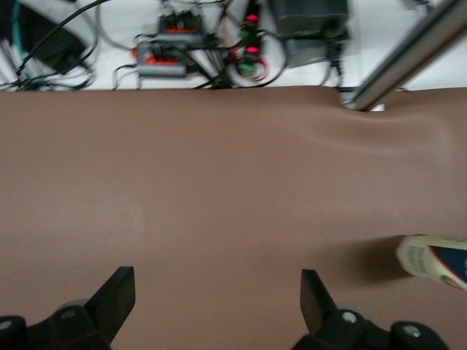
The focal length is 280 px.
(1) Along the approach vector, what's the offset from the TCP to the metal post located at x=408, y=52? (Unit: cm)
Solution: 21.4 cm forward.
(2) Estimate the left/right move needed to align the gripper with the metal post located at x=408, y=52. (Unit: cm)
Solution: Looks like 23.1 cm to the right.
(3) In the gripper's camera frame: up or down to point at the metal post located at x=408, y=52?
Solution: In the picture, up.
